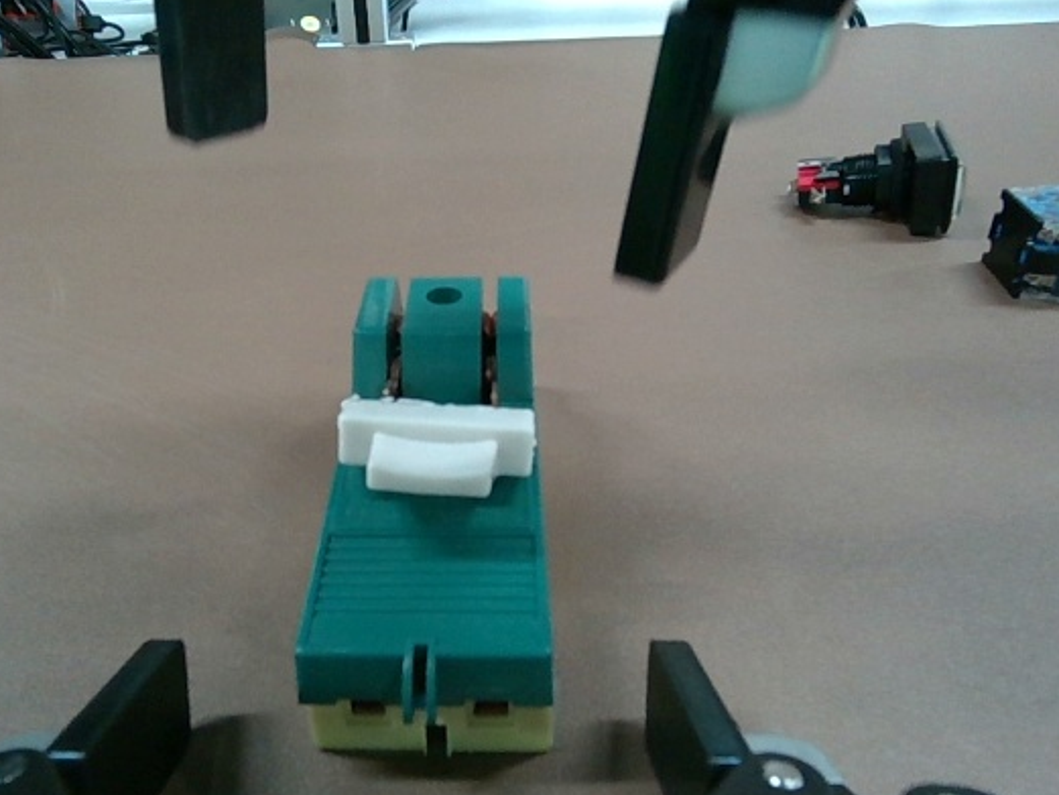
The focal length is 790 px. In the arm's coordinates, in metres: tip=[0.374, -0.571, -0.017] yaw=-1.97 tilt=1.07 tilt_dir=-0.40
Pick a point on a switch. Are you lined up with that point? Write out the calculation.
Switch: at (429, 527)
Spot straight below the gripper: (416, 688)
Error right in the picture ≈ 0.005 m
Error up in the picture ≈ 0.009 m
Picture right, in the arm's axes = (cos(yaw), sin(yaw)) = (cos(-1.97), sin(-1.97)) = (-0.389, -0.921)
Picture up, in the arm's axes = (-sin(yaw), cos(yaw)) = (0.921, -0.389)
Move = error right * picture right + error up * picture up = 0.005 * (-0.389, -0.921) + 0.009 * (0.921, -0.389) = (0.006, -0.008) m
Target = tip + move = (0.374, -0.571) + (0.006, -0.008) = (0.380, -0.579) m
Length of the move = sqrt(0.006^2 + (-0.008)^2) = 0.010 m
Lined up (within 0.02 m)? 0.010 < 0.02, so yes
